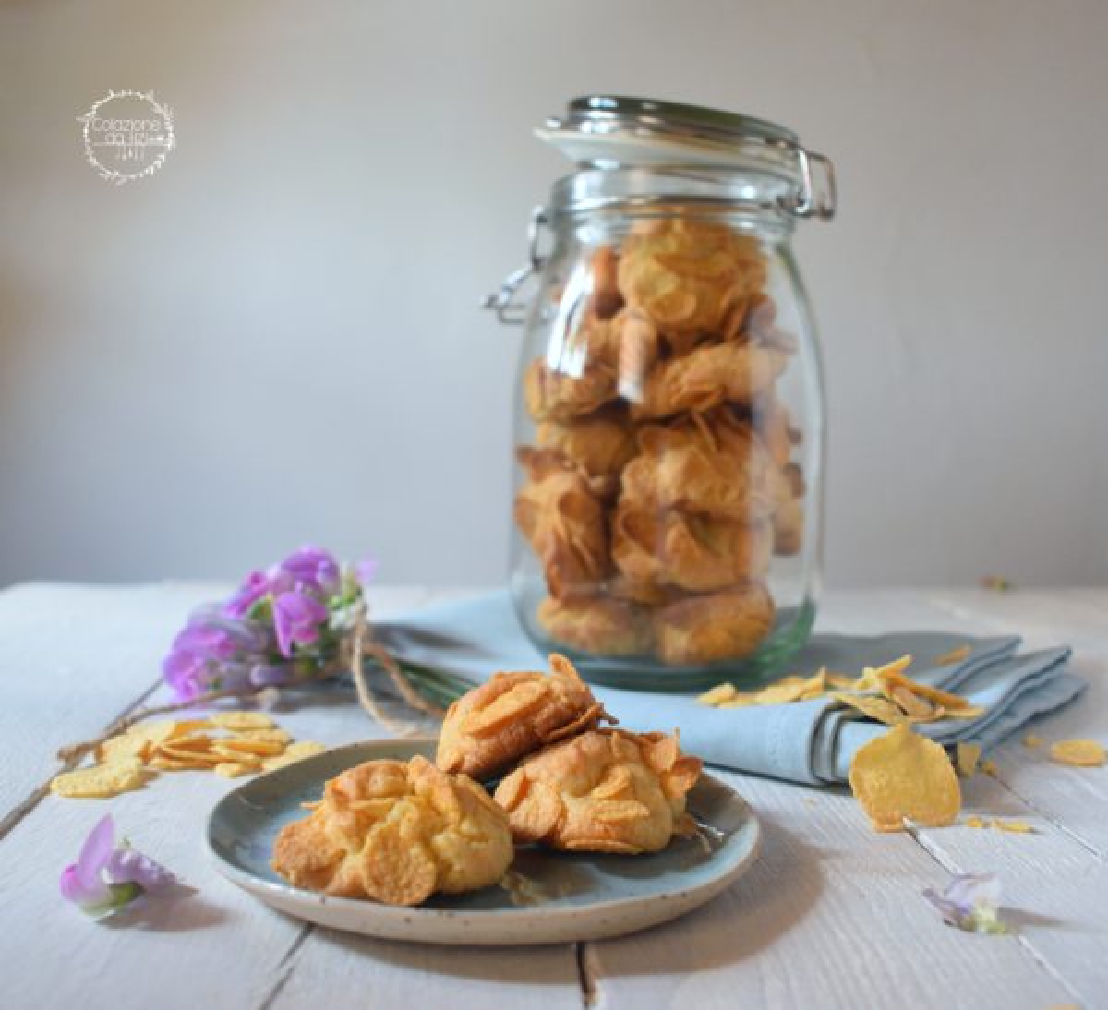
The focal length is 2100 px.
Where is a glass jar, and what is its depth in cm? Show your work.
Position in the image: (669, 401)
Edges: (663, 684), (674, 108)
Span in pixels = sqrt((674 - 663)^2 + (684 - 108)^2) = 576 px
Real span ≈ 20.6 cm
Depth = focal length * real span / span in pixels = 2100 * 20.6 / 576 = 75.1 cm
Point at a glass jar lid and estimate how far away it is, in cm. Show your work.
Position in the image: (691, 146)
Edges: (547, 120), (831, 172)
Span in pixels = sqrt((831 - 547)^2 + (172 - 120)^2) = 289 px
Real span ≈ 10.3 cm
Depth = focal length * real span / span in pixels = 2100 * 10.3 / 289 = 74.8 cm
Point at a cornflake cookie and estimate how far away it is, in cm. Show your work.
Position in the image: (396, 835)
Edges: (274, 844), (506, 828)
Span in pixels = sqrt((506 - 274)^2 + (844 - 828)^2) = 233 px
Real span ≈ 6.2 cm
Depth = focal length * real span / span in pixels = 2100 * 6.2 / 233 = 55.9 cm
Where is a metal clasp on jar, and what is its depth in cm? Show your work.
Position in the image: (519, 276)
Edges: (501, 322), (545, 207)
Span in pixels = sqrt((545 - 501)^2 + (322 - 207)^2) = 123 px
Real span ≈ 5.2 cm
Depth = focal length * real span / span in pixels = 2100 * 5.2 / 123 = 88.8 cm
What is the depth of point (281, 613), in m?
0.777
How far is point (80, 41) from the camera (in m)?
1.154
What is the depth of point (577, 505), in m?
0.739
